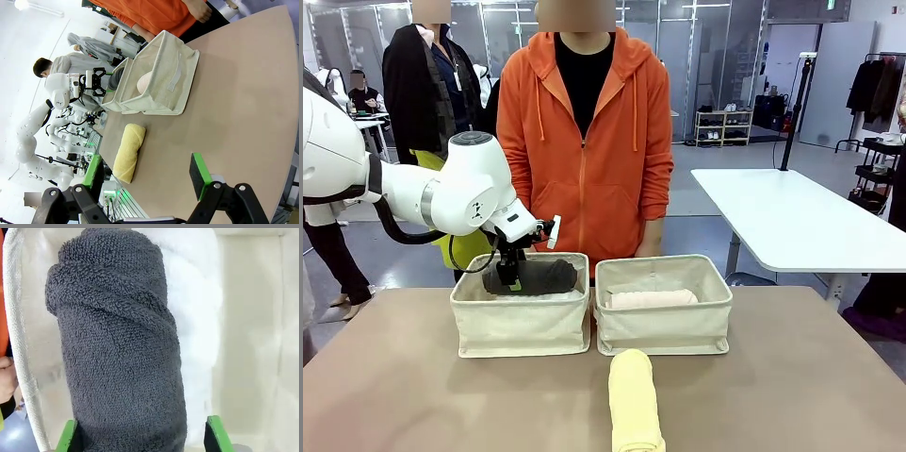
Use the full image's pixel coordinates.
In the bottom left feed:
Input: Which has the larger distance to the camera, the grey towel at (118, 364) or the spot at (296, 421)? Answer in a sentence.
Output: Of the pair the grey towel at (118, 364) and the spot at (296, 421), the one farther out is the spot at (296, 421).
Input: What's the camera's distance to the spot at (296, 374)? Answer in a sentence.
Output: The camera is separated from the spot at (296, 374) by 0.179 metres.
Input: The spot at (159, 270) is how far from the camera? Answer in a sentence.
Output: Along the camera's viewing axis, the spot at (159, 270) is 0.131 metres out.
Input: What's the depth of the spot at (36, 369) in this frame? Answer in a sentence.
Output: The spot at (36, 369) is at a depth of 0.176 metres.
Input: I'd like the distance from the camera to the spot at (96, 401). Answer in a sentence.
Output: From the look of it, the spot at (96, 401) is 0.118 metres from the camera.
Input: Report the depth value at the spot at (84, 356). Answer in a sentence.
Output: The camera is separated from the spot at (84, 356) by 0.116 metres.
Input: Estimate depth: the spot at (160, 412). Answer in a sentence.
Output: The camera depth at the spot at (160, 412) is 0.123 metres.
